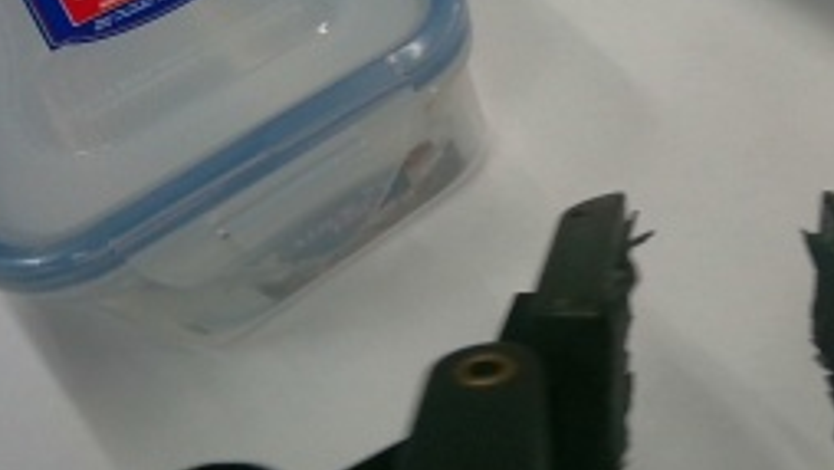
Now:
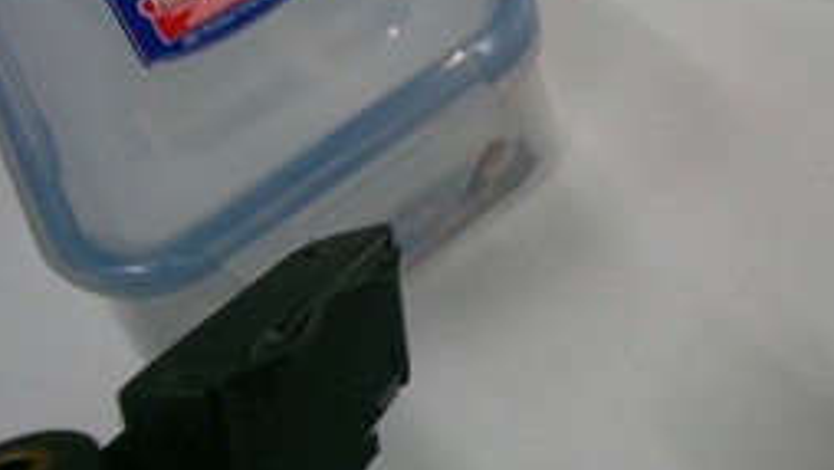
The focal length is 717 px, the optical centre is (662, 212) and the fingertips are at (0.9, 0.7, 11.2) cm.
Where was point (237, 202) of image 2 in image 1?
[147, 196]
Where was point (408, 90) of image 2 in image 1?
[335, 89]
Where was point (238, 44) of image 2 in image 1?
[154, 31]
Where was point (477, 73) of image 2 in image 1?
[405, 77]
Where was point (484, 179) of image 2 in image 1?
[408, 180]
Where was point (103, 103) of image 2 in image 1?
[1, 84]
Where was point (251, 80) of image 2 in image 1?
[168, 69]
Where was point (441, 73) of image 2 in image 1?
[370, 74]
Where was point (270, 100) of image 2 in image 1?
[188, 91]
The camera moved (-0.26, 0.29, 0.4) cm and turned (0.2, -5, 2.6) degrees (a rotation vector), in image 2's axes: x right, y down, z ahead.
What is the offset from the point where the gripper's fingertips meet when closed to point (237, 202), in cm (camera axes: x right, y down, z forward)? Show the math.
Same point in image 1: (147, 196)
Lens distortion: small
With the camera's turn undone = (147, 196) rotated by (-0.2, 5, -2.6) degrees = (236, 220)
Disparity in y = 220 - 202 = 18 px
Pixels from centre = 220 - 212 = 8 px
Depth = (focal length * move down - pixels from centre * move ahead) / disparity = (717 * 0.29 - 8 * 0.4) / 18 = (207.93 - 3.2) / 18 = 204.73 / 18 = 11.4 cm
Right of the camera = (x - centre x) * depth / focal length = (237 - 662) * 11.4 / 717 = -6.8 cm
Down from the camera = (y - centre y) * depth / focal length = (202 - 212) * 11.4 / 717 = -0.2 cm
From the fingertips = (right, down, depth) - fingertips = (-6.8, -0.2, 11.4) - (0.9, 0.7, 11.2) = (-7.7, -0.9, 0.2) cm
Between the fingers? no
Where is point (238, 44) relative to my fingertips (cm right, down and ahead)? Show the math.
Same point in image 1: (154, 31)
Lens distortion: small
With the camera's turn undone = (154, 31) rotated by (-0.2, 5, -2.6) degrees = (236, 64)
Disparity in y = 64 - 44 = 20 px
Pixels from centre = 64 - 212 = -148 px
Depth = (focal length * move down - pixels from centre * move ahead) / disparity = (717 * 0.29 - (-148) * 0.4) / 20 = (207.93 - (-59.2)) / 20 = 267.13 / 20 = 13.4 cm
Right of the camera = (x - centre x) * depth / focal length = (238 - 662) * 13.4 / 717 = -7.9 cm
Down from the camera = (y - centre y) * depth / focal length = (44 - 212) * 13.4 / 717 = -3.1 cm
From the fingertips = (right, down, depth) - fingertips = (-7.9, -3.1, 13.4) - (0.9, 0.7, 11.2) = (-8.8, -3.8, 2.2) cm
Between the fingers? no
